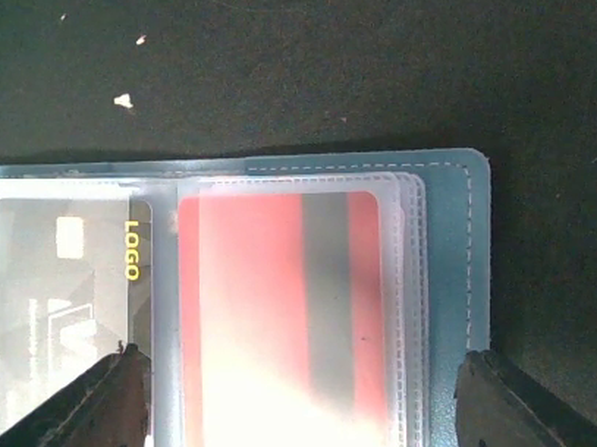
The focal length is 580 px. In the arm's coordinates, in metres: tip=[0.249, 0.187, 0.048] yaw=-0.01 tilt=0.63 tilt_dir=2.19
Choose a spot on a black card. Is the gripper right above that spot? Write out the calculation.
Black card: at (65, 301)
Spot straight below the gripper: (354, 345)
Error right in the image ≈ -0.081 m
Error up in the image ≈ 0.004 m
Image right, in the arm's axes = (cos(yaw), sin(yaw)) = (cos(-0.01), sin(-0.01)) = (1.000, -0.010)
Image up, in the arm's axes = (-sin(yaw), cos(yaw)) = (0.010, 1.000)
Move = error right × image right + error up × image up = -0.081 × (1.000, -0.010) + 0.004 × (0.010, 1.000) = (-0.081, 0.005) m
Target = tip + move = (0.249, 0.187) + (-0.081, 0.005) = (0.168, 0.192) m
Distance to move = √((-0.081)² + 0.005²) = 0.081 m
Lined up (within 0.02 m)? 0.081 ≥ 0.02, so no
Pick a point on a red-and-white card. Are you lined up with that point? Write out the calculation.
Red-and-white card: at (277, 329)
Spot straight below the gripper: (354, 345)
Error right in the image ≈ -0.018 m
Error up in the image ≈ 0.002 m
Image right, in the arm's axes = (cos(yaw), sin(yaw)) = (cos(-0.01), sin(-0.01)) = (1.000, -0.010)
Image up, in the arm's axes = (-sin(yaw), cos(yaw)) = (0.010, 1.000)
Move = error right × image right + error up × image up = -0.018 × (1.000, -0.010) + 0.002 × (0.010, 1.000) = (-0.018, 0.002) m
Target = tip + move = (0.249, 0.187) + (-0.018, 0.002) = (0.231, 0.189) m
Distance to move = √((-0.018)² + 0.002²) = 0.018 m
Lined up (within 0.02 m)? 0.018 < 0.02, so yes
